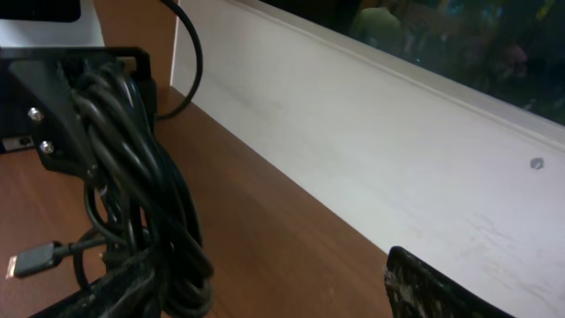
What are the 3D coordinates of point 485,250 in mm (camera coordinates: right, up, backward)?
(388, -176, -538)

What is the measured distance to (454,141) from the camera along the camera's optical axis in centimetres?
53.0

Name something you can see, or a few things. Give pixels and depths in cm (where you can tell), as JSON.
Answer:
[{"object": "cables", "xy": [145, 185]}, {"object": "pale wall", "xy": [398, 132], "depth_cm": 59.2}]

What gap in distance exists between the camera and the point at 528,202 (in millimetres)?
479

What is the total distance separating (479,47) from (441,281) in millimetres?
634

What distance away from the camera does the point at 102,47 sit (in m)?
0.189

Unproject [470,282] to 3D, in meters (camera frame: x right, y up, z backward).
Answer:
(0.381, -0.249, -0.567)

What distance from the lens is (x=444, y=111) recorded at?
529mm

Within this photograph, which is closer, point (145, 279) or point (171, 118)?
point (145, 279)

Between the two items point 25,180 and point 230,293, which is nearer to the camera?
point 230,293

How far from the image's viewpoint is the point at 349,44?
625 mm

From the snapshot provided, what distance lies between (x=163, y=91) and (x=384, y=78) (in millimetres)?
789

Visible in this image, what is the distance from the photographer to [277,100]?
780 millimetres

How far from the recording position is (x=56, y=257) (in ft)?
0.526

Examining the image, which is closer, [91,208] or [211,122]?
[91,208]

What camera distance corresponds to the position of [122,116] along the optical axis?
10.4 centimetres

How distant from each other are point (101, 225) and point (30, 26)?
120 mm

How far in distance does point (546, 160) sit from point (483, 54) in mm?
223
